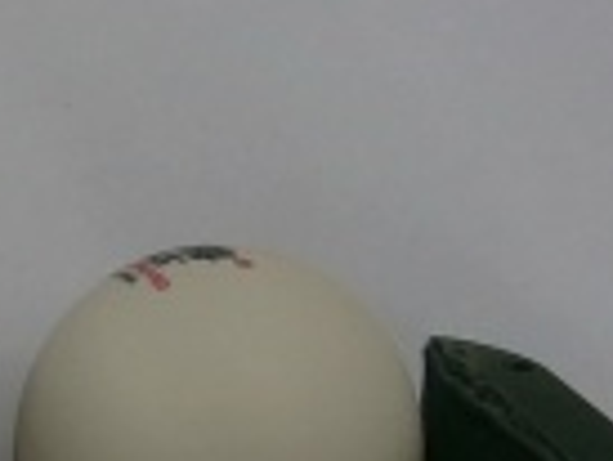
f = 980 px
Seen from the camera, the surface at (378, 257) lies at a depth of 13 centimeters.
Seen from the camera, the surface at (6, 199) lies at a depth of 13 centimeters.
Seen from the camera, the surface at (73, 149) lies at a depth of 14 centimeters.
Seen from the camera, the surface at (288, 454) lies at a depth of 8 centimeters.
